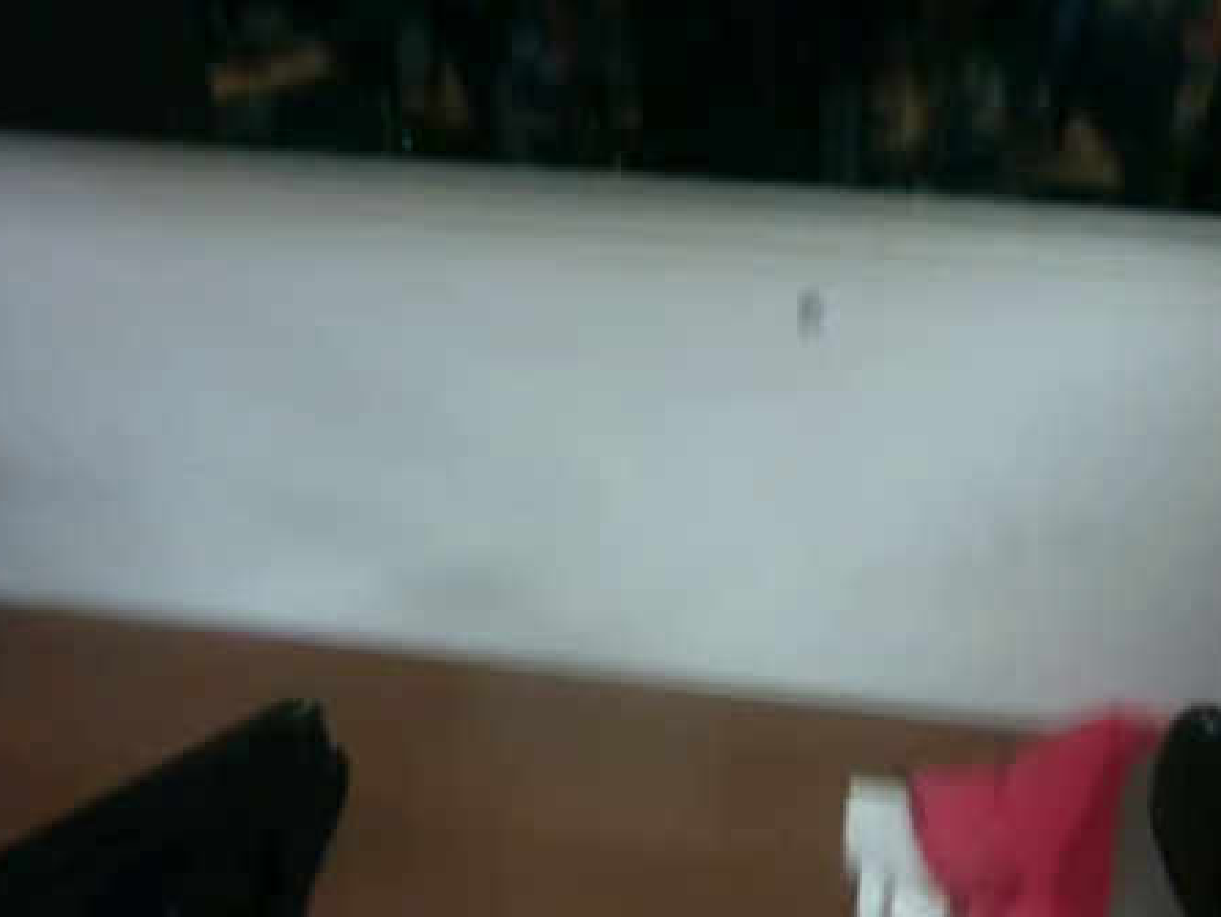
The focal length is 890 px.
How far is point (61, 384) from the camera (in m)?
0.664
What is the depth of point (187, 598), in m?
0.760
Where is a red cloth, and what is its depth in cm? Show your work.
Position in the image: (1017, 819)
Opposite edges: (913, 815), (1115, 815)
Apparent span = 1115 - 913 = 202 px
True span ≈ 14.2 cm
Depth = focal length · true span / apparent span = 890 · 14.2 / 202 = 62.6 cm
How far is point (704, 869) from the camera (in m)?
0.587
